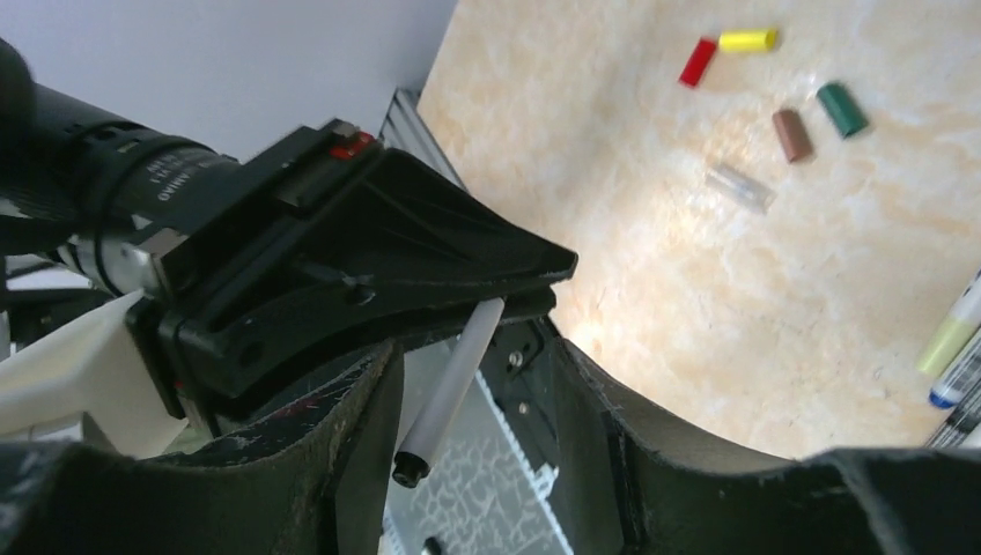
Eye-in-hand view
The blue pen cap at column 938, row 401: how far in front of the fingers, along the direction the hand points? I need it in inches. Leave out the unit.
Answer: 1.2
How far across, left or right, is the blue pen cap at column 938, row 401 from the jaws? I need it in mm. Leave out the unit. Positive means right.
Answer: 226
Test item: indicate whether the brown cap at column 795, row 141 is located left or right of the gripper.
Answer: right
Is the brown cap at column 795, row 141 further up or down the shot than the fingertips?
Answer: up
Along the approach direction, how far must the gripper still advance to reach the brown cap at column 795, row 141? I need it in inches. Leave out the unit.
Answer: 6.6
